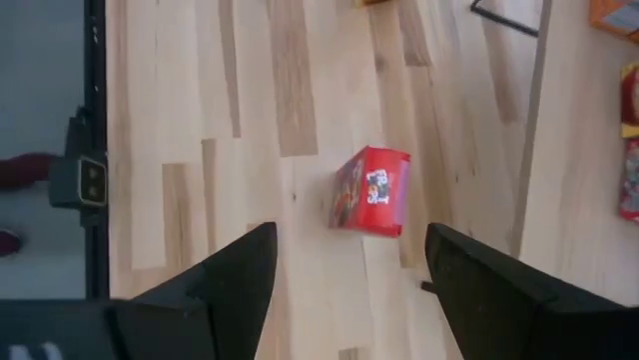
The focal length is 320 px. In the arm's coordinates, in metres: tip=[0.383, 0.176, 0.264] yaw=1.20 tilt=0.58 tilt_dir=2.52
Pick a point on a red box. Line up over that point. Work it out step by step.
Red box: pixel (371, 179)
Where the gripper would land: (294, 244)
Error right in the picture ≈ 0.051 m
Error up in the picture ≈ 0.050 m
Picture right, in the arm's axes = (cos(yaw), sin(yaw)) = (cos(1.20), sin(1.20)) = (0.362, 0.932)
Picture up, in the arm's axes = (-sin(yaw), cos(yaw)) = (-0.932, 0.362)
Move = error right × picture right + error up × picture up = 0.051 × (0.362, 0.932) + 0.050 × (-0.932, 0.362) = (-0.028, 0.066) m
New position = tip + move = (0.383, 0.176) + (-0.028, 0.066) = (0.355, 0.242) m
Length of the move = √((-0.028)² + 0.066²) = 0.072 m
Lined up before the move (within 0.02 m)? 0.072 ≥ 0.02, so no
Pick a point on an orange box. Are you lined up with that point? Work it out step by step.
Orange box: pixel (622, 24)
Where the gripper would land: (294, 244)
Error right in the picture ≈ 0.290 m
Error up in the picture ≈ 0.202 m
Picture right, in the arm's axes = (cos(yaw), sin(yaw)) = (cos(1.20), sin(1.20)) = (0.362, 0.932)
Picture up, in the arm's axes = (-sin(yaw), cos(yaw)) = (-0.932, 0.362)
Move = error right × picture right + error up × picture up = 0.290 × (0.362, 0.932) + 0.202 × (-0.932, 0.362) = (-0.083, 0.343) m
New position = tip + move = (0.383, 0.176) + (-0.083, 0.343) = (0.300, 0.519) m
Length of the move = √((-0.083)² + 0.343²) = 0.353 m
Lined up (within 0.02 m)? 0.353 ≥ 0.02, so no
